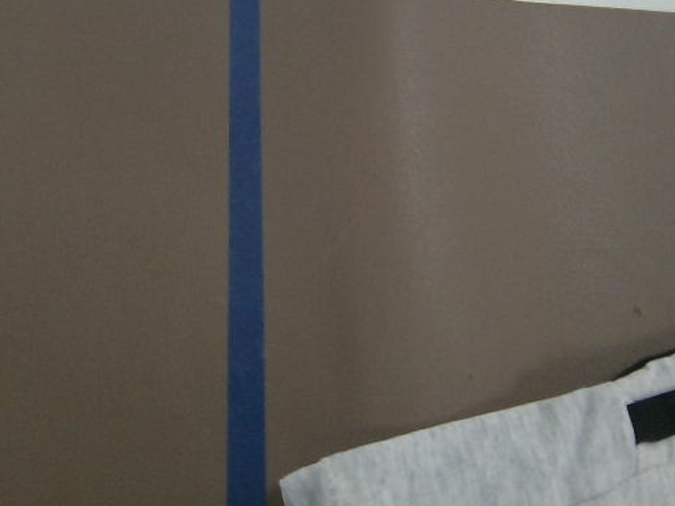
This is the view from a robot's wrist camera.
**Question:** Does the spot at (339, 206) or the spot at (104, 351) sit farther from the camera?
**Answer:** The spot at (339, 206).

**Question:** does the spot at (517, 436) sit further than 40 centimetres away from the lens
Return a boolean.
**Answer:** False

**Question:** Looking at this photo, what's the depth of the spot at (216, 84) (centimeters)? Roughly is fine.
**Answer:** 20 centimetres.

**Question:** How far is the spot at (585, 358) from where the picture was taken (centimeters)? Roughly is fine.
**Answer:** 20 centimetres.

**Question:** Any idea how far the spot at (321, 141) is from the spot at (339, 206) (centimeters)? Roughly is fine.
**Answer:** 2 centimetres.

**Question:** What's the camera's distance to the spot at (340, 310) (centimeters)? Roughly is fine.
**Answer:** 19 centimetres.

**Question:** How far is the spot at (216, 84) located from the spot at (340, 310) (centimeters)? Roughly is fine.
**Answer:** 8 centimetres.

**Question:** How far back from the lens is the spot at (321, 141) (centimeters)? Roughly is fine.
**Answer:** 20 centimetres.

